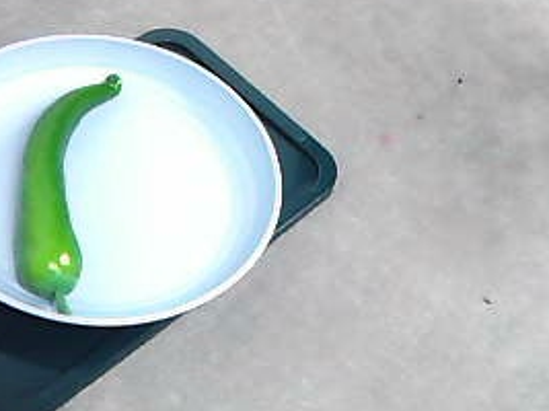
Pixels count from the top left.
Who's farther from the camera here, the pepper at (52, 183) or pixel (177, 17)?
Probably pixel (177, 17).
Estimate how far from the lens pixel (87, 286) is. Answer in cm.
Depth: 51.5 centimeters.
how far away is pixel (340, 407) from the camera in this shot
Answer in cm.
About 50.2 centimeters from the camera.
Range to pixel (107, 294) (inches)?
I'd say 20.2 inches.
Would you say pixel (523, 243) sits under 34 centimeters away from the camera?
No.
